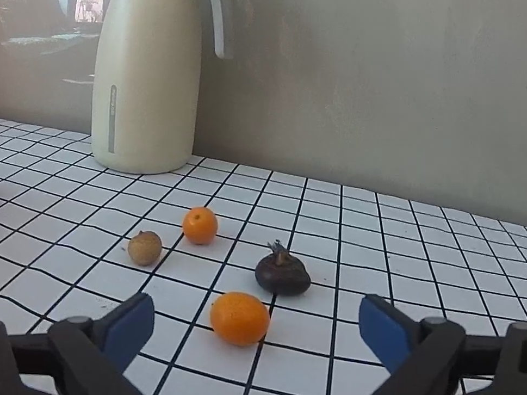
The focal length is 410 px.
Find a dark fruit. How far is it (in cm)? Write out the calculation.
Pixel: (282, 272)
Opposite edges: (263, 258), (303, 292)
Size in the image = √((303 - 263)² + (292 - 258)²) = 52 px
Physical size ≈ 4.0 cm
Depth = focal length × physical size / size in the image = 410 × 4.0 / 52 = 31.5 cm
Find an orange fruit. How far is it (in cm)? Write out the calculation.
Pixel: (240, 316)
Opposite edges: (211, 309), (268, 328)
Size in the image = √((268 - 211)² + (328 - 309)²) = 60 px
Physical size ≈ 3.7 cm
Depth = focal length × physical size / size in the image = 410 × 3.7 / 60 = 25.3 cm
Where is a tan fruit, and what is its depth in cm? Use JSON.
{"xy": [143, 248], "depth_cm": 30.5}
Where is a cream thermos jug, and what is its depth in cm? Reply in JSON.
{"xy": [149, 56], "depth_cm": 41.9}
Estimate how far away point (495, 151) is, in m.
0.503
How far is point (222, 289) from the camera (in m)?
0.303
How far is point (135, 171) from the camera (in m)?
0.470
